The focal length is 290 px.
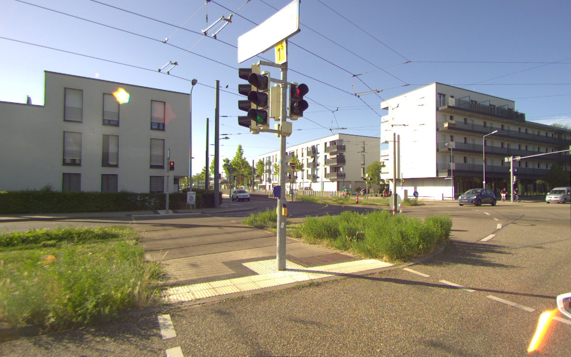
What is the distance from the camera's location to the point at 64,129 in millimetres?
20392

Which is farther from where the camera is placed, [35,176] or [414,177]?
[414,177]

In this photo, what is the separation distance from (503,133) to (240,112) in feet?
184

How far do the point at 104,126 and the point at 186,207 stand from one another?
27.8 ft

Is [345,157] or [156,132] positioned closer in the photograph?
[156,132]

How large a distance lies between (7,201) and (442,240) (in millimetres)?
20933

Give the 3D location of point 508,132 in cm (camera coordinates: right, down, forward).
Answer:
(3860, -814, 5119)

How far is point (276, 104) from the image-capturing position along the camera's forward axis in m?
5.26

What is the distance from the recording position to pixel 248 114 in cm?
467

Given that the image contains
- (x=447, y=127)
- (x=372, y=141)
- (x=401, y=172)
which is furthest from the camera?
(x=372, y=141)

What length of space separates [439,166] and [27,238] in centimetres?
4576

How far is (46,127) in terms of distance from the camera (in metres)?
19.8

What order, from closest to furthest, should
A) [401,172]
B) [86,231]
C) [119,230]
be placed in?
[86,231] < [119,230] < [401,172]

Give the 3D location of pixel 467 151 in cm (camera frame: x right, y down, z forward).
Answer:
(2812, -439, 4577)

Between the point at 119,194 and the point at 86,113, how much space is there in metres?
7.00

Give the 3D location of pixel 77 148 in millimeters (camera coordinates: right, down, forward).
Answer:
(-14893, -2192, 20772)

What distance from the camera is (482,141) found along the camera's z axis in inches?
1893

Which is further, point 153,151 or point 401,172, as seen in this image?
point 401,172

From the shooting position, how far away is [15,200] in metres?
16.1

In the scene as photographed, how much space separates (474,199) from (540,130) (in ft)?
151

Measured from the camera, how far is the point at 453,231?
8.85 metres

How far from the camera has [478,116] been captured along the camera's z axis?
155 feet

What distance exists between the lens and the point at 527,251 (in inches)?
249
